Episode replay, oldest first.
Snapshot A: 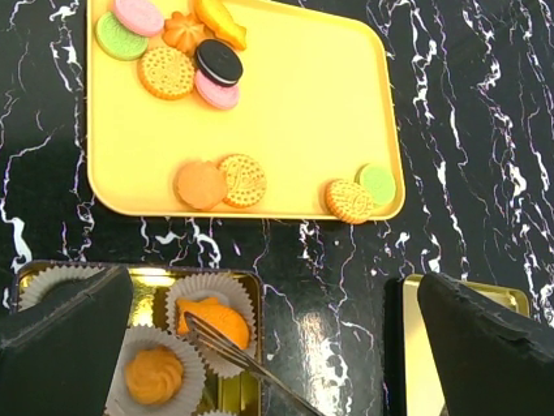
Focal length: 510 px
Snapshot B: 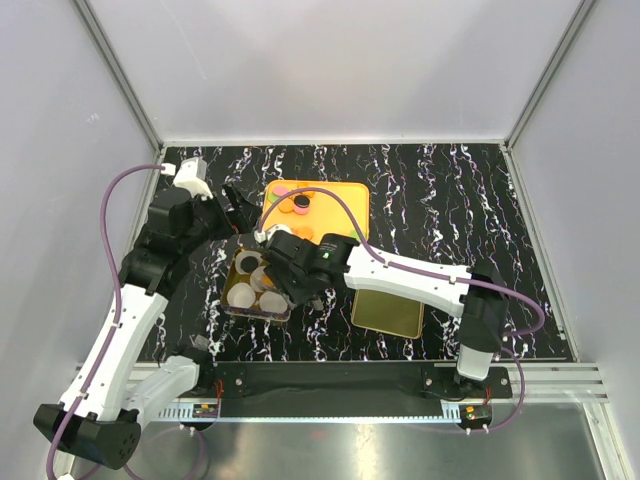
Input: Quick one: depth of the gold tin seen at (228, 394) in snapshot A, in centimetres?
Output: around 38.0 cm
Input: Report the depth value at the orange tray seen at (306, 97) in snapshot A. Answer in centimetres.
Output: around 51.2 cm
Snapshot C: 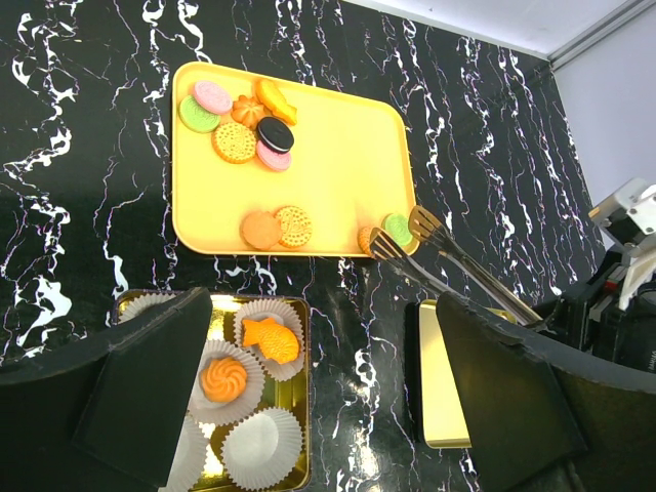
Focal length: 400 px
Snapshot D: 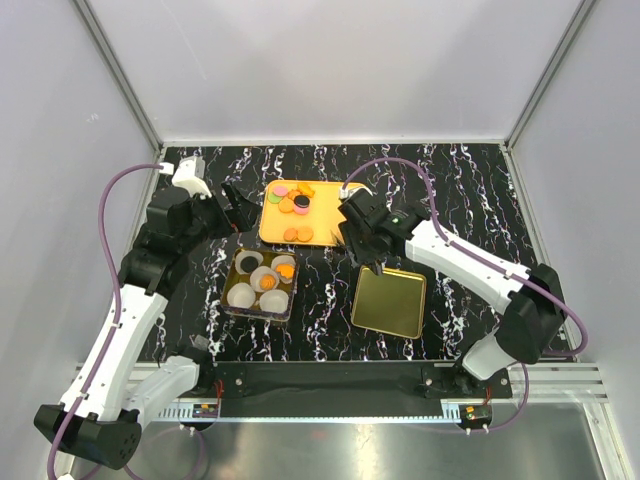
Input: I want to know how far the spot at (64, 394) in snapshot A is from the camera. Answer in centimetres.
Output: around 10.5 cm
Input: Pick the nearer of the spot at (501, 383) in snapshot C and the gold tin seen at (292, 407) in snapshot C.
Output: the spot at (501, 383) in snapshot C
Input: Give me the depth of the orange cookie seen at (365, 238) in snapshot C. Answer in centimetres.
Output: around 48.4 cm
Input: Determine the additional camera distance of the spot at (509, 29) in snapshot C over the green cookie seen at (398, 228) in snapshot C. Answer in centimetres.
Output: around 23.5 cm
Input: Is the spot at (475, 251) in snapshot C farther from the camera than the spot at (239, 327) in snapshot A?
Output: yes
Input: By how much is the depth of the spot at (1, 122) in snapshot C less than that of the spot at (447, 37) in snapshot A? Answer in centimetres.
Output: 27.9 cm
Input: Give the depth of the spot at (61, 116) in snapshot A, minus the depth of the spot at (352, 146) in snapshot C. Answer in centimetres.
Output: -12.3 cm
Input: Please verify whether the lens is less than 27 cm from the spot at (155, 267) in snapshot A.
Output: no
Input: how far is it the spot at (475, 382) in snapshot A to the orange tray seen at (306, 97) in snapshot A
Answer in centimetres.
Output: around 42.9 cm
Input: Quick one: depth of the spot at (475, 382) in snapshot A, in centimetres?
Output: around 11.0 cm
